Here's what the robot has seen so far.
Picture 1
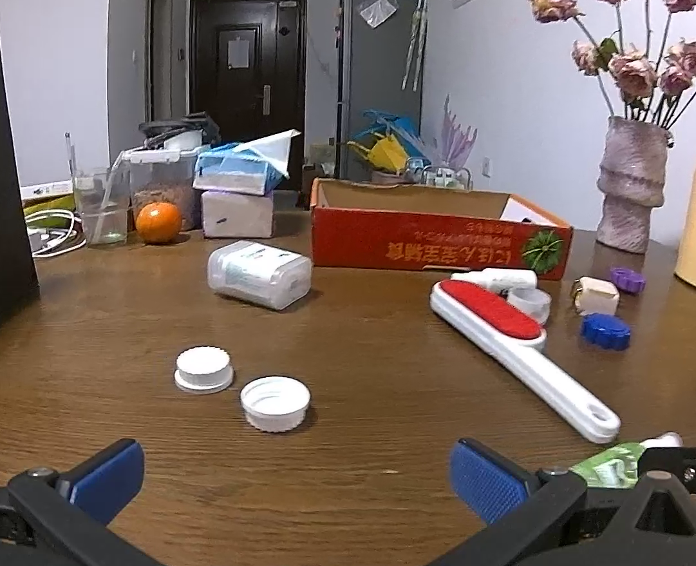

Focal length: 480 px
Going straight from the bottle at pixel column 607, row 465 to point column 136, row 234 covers 65.9 cm.
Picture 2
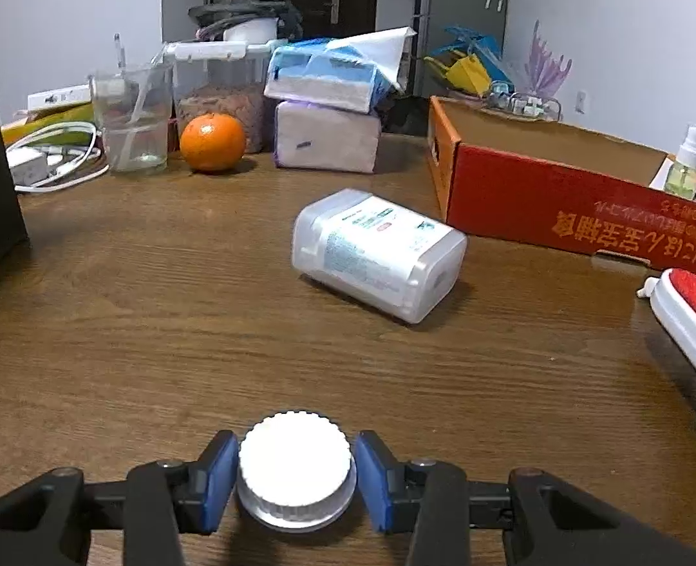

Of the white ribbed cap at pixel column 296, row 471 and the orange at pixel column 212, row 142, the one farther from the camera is the orange.
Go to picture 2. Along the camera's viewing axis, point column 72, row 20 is 211.6 cm out.
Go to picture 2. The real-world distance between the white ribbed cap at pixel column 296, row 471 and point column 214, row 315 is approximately 13.5 cm.
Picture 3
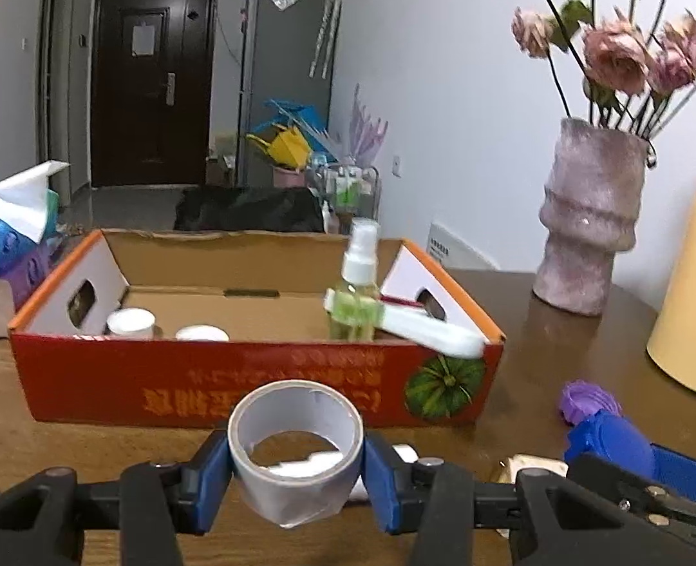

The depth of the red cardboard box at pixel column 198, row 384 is 27.7 cm.
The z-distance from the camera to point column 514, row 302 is 57.9 cm.
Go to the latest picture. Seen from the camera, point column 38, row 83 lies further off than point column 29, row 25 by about 46.3 cm.
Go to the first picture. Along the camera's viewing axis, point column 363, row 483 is 24.2 cm out.
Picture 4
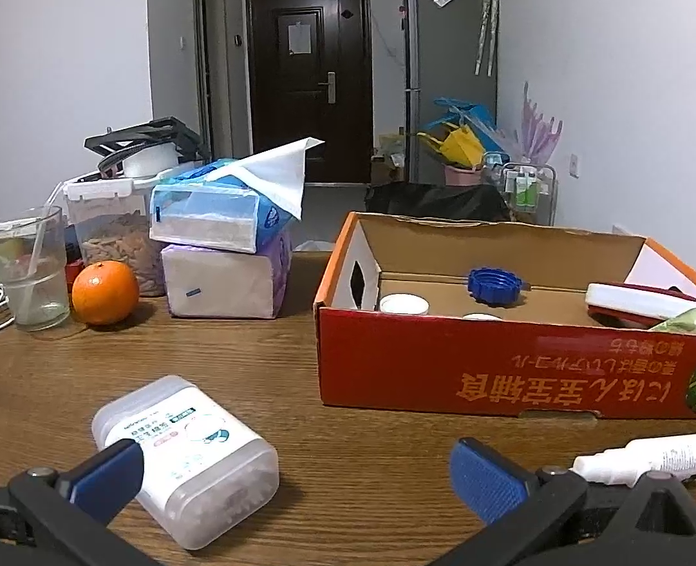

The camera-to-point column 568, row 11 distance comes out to 157.6 cm.
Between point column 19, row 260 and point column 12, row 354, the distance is 8.7 cm.
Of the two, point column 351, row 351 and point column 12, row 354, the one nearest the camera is point column 351, row 351.
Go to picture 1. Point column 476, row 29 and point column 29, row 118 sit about 257.6 cm from each other.
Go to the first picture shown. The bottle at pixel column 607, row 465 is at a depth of 21.2 cm.
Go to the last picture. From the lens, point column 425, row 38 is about 262.8 cm away.
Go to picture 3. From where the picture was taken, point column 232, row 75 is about 420.1 cm away.
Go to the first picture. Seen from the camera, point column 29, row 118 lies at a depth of 235.4 cm.
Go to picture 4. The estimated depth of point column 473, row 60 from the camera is 267.6 cm.
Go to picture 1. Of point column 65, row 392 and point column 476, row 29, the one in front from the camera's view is point column 65, row 392.
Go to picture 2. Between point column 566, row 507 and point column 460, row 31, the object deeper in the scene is point column 460, row 31.
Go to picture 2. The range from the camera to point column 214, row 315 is 25.1 cm.
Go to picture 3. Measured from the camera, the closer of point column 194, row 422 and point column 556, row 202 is point column 194, row 422.
